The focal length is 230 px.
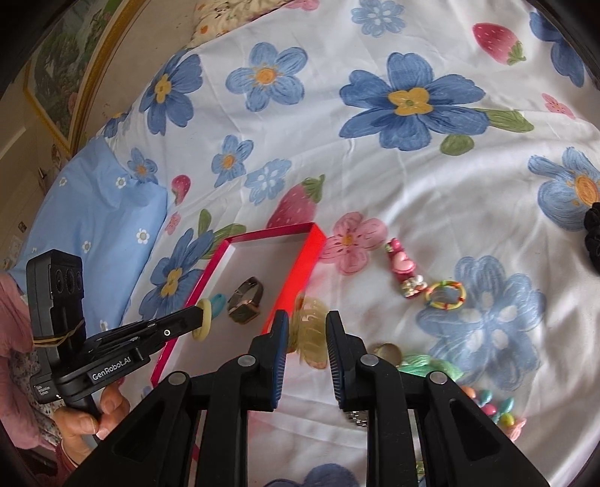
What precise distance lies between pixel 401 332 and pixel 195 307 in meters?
0.170

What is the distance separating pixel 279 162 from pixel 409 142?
24.2cm

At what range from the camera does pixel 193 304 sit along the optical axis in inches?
13.72

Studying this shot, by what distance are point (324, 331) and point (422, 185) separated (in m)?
0.195

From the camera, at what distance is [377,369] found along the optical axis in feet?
0.238

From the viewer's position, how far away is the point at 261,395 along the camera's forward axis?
0.221 feet

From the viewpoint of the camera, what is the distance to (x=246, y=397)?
6.6 centimetres

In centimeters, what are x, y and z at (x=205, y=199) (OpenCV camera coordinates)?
(-25.5, -14.9, 54.4)

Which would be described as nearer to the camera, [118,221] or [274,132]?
[274,132]

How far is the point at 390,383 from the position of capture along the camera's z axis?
6.5cm

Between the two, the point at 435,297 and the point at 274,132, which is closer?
the point at 435,297

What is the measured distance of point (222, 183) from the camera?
526mm

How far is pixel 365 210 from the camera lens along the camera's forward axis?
256mm

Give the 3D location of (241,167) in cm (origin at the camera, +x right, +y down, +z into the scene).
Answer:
(-14.6, -20.8, 49.6)

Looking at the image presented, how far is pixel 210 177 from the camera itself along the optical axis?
0.561m

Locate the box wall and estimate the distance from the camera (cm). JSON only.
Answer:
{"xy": [311, 244], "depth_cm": 24.7}

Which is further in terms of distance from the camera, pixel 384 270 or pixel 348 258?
pixel 348 258

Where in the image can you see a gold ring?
[386, 350]

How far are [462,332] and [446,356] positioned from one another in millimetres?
21

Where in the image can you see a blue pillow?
(94, 210)

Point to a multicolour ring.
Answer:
[446,296]

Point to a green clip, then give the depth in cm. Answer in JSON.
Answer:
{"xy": [424, 362], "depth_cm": 13.1}
